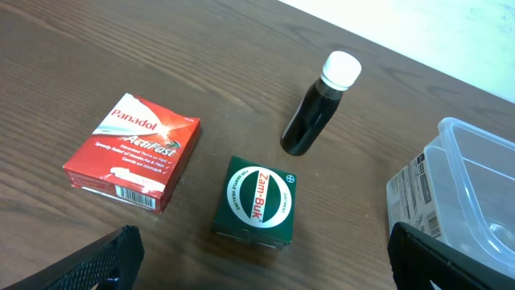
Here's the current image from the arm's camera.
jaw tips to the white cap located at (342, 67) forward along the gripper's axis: 154 mm
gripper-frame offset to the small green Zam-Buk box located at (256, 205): 1 mm left, 64 mm down, 97 mm forward
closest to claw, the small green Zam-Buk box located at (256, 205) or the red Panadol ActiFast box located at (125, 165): The small green Zam-Buk box
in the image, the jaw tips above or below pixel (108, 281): Above
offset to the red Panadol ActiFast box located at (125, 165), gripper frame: 98 mm left, 27 mm down, 97 mm forward
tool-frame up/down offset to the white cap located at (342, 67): 35 mm up
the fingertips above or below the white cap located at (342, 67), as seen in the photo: Below
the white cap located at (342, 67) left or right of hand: Right
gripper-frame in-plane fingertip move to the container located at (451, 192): 158 mm right, 55 mm down
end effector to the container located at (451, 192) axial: 103 mm
